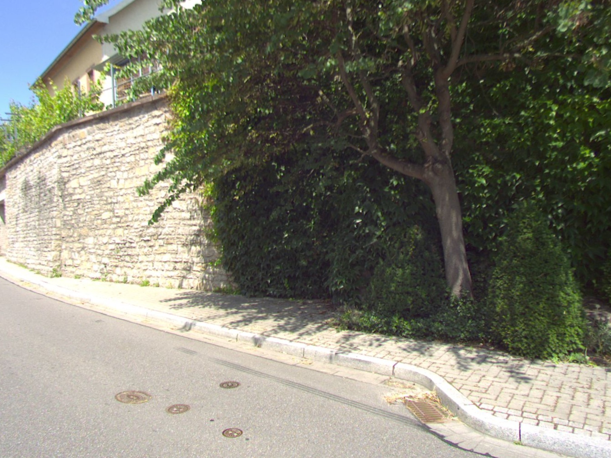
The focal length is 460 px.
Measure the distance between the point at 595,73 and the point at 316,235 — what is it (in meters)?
4.55

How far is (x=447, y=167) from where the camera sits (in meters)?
5.54

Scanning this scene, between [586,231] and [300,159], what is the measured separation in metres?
4.29

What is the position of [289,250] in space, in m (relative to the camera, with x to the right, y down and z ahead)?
(-0.27, 0.37, 7.88)

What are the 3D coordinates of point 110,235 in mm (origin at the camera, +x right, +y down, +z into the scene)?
(-4684, 152, 10792)

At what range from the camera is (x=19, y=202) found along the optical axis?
51.4 feet

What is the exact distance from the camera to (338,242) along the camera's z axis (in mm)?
7430

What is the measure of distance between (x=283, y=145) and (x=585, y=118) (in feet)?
13.4

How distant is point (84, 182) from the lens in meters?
11.3

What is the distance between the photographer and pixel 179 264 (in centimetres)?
939

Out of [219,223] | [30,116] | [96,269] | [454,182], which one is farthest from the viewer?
[30,116]

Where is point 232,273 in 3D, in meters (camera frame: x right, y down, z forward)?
(-1.37, 0.81, 8.48)

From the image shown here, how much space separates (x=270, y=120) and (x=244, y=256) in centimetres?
245

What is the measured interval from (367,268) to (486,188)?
2.05 metres

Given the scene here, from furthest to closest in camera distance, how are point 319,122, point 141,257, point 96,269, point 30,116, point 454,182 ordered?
point 30,116, point 96,269, point 141,257, point 319,122, point 454,182

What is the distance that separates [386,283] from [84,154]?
896cm

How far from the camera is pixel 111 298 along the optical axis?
29.3 ft

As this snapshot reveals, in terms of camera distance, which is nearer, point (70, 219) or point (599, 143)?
point (599, 143)

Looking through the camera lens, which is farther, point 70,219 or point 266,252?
point 70,219

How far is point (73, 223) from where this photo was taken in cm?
1171

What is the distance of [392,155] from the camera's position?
19.5 ft

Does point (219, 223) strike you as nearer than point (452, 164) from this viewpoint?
No

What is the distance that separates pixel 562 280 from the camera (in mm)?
4583
